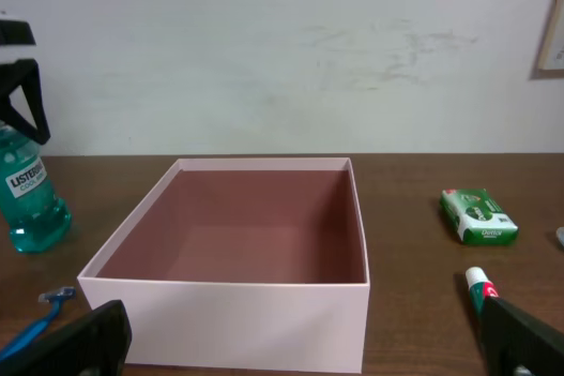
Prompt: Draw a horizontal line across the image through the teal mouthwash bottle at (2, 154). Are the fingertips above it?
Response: No.

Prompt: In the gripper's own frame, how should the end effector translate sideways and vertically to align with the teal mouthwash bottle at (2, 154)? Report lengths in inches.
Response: 12.0 inches to the left, then 1.6 inches down.

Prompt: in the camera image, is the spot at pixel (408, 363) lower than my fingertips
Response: Yes.

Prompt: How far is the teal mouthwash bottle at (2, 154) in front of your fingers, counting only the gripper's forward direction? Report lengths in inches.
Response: About 10.4 inches.

